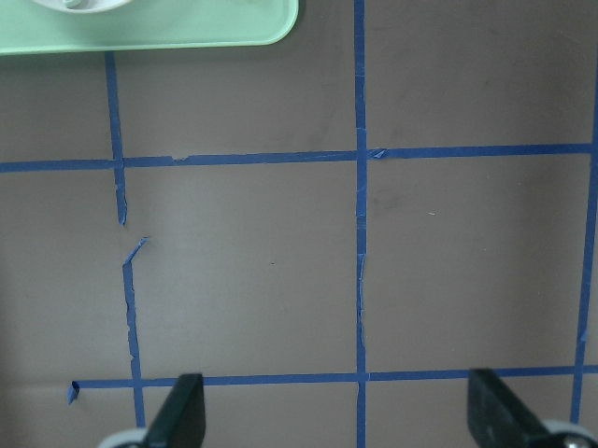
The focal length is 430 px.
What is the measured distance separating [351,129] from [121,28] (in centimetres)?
24.0

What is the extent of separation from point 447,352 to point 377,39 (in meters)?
0.330

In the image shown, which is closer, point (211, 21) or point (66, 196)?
point (211, 21)

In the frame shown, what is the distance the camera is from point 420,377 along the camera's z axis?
0.472 metres

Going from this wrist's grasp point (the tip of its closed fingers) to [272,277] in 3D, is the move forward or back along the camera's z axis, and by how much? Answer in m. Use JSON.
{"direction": "forward", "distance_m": 0.292}

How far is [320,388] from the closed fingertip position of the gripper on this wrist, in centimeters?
33.5

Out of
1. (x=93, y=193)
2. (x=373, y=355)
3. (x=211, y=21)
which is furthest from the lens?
(x=373, y=355)

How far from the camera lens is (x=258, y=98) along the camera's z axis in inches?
16.69

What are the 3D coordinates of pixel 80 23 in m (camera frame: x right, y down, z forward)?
(-0.208, -0.192, 0.410)

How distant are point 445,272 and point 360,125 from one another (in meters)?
0.176

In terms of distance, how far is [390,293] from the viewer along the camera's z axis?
1.496 feet

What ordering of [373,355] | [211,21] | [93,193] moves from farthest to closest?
[373,355] → [93,193] → [211,21]

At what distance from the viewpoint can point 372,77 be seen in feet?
1.381

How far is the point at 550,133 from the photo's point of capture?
1.411ft

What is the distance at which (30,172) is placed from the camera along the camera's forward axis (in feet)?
1.426

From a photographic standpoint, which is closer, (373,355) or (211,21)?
(211,21)

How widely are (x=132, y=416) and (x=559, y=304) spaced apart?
1.566 feet

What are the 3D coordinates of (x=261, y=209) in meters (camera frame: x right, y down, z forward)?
(-0.040, -0.016, 0.441)

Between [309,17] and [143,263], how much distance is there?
296 mm

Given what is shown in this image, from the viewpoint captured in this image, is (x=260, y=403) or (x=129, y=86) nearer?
(x=129, y=86)

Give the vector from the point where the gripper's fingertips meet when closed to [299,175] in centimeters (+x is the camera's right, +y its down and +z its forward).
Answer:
(-1.3, -10.9, 27.6)

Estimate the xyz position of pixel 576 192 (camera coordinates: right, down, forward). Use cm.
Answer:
(28.0, -3.3, 44.0)

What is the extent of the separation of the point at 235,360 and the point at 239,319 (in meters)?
0.047

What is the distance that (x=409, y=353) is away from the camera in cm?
46.7

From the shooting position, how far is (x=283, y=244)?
447mm

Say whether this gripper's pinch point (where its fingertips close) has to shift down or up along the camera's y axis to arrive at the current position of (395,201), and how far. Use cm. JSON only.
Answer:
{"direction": "up", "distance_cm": 8.3}

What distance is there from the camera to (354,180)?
0.437 meters
